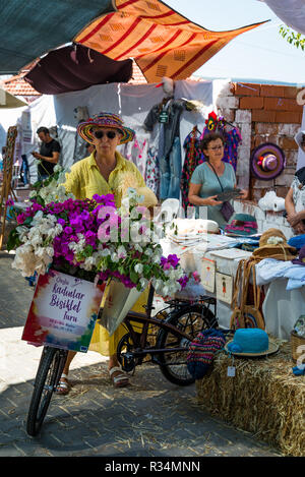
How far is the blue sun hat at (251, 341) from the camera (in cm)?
388.1
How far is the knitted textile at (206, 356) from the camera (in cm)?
401.2
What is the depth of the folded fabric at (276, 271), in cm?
425.8
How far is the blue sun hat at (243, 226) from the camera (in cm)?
566.0
